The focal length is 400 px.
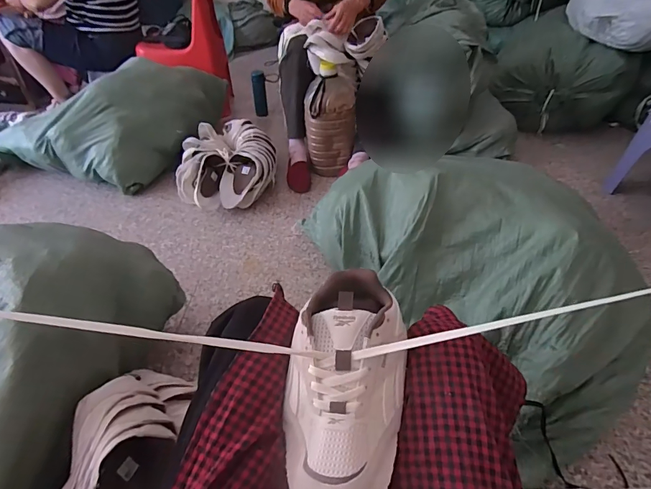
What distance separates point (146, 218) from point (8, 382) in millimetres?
894

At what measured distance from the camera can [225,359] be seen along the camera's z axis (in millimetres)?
424

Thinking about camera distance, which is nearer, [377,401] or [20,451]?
[377,401]

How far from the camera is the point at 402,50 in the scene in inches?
57.47

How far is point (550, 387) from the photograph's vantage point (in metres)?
0.679

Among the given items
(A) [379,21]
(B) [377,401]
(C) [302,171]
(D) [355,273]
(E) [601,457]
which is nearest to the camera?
(B) [377,401]

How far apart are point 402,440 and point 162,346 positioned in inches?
32.52

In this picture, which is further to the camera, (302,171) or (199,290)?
(302,171)

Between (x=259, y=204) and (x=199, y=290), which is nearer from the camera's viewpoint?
(x=199, y=290)

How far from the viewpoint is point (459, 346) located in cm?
42.0

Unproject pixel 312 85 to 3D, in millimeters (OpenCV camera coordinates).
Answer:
(-44, -561, 1413)

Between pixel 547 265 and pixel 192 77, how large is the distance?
5.100 ft

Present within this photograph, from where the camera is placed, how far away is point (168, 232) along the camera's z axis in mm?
1316

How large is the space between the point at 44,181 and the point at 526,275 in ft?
5.519

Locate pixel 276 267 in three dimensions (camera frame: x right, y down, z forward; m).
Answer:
(-0.145, 0.069, 1.179)

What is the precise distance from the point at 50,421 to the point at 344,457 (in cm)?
50.1

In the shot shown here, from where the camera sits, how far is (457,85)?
134.6 centimetres

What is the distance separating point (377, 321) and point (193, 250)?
968mm

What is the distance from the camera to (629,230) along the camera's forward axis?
4.266 feet

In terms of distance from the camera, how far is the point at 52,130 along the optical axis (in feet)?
4.425

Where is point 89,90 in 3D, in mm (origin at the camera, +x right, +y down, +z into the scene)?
(-829, -539, 1408)

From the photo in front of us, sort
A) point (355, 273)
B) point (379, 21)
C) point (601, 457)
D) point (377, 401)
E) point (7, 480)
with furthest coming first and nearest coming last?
point (379, 21) > point (601, 457) > point (7, 480) > point (355, 273) > point (377, 401)

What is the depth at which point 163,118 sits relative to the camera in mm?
1467
